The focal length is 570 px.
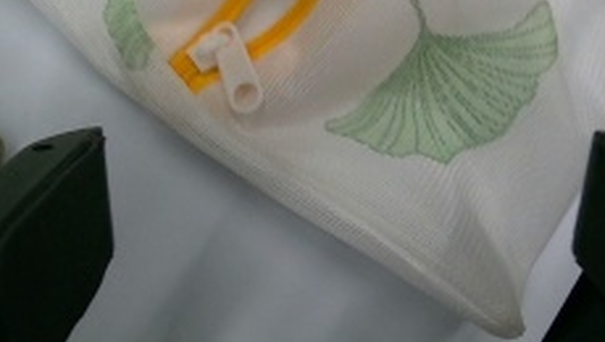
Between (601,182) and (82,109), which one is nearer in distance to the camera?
(601,182)

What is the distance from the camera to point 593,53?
14.2 centimetres

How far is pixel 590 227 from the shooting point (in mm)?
95

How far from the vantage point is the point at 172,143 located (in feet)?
0.44

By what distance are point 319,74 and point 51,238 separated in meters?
0.07

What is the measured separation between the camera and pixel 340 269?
0.13m

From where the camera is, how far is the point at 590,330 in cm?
17.4

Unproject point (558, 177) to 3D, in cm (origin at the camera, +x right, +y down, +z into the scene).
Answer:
(6.2, 0.2, 13.7)

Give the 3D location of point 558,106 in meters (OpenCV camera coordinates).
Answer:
(0.063, -0.016, 0.139)

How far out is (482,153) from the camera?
136mm

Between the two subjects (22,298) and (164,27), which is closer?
(22,298)

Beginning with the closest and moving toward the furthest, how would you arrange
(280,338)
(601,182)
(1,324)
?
(1,324) < (601,182) < (280,338)

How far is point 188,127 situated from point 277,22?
3.3 centimetres

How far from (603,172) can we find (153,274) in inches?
3.72

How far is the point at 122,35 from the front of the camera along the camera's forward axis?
134mm

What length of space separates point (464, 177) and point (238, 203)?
0.05m

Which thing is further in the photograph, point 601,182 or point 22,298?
point 601,182

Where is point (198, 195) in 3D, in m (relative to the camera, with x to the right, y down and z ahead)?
(-0.024, 0.006, 0.133)

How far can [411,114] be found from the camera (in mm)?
136

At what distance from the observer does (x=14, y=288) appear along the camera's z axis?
0.222 ft

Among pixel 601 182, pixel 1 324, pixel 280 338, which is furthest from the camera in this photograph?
pixel 280 338
